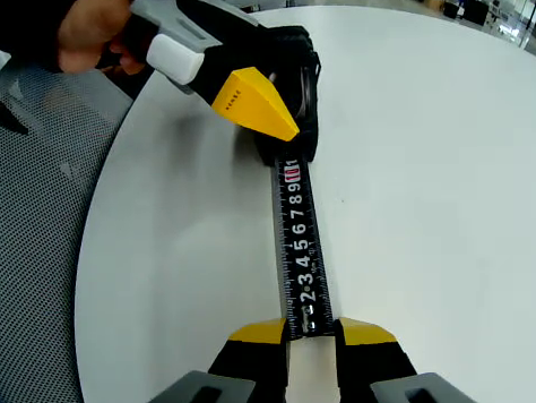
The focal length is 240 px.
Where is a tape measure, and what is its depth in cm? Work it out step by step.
Position in the image: (302, 276)
Endpoints: (277, 250), (319, 244)
Apparent size = √((319 − 277)² + (250 − 244)²) = 42 px
True size ≈ 2.4 cm
Depth = focal length × true size ÷ apparent size = 240 × 2.4 ÷ 42 = 13.7 cm
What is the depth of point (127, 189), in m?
0.17
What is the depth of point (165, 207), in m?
0.16
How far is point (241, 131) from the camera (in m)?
0.20
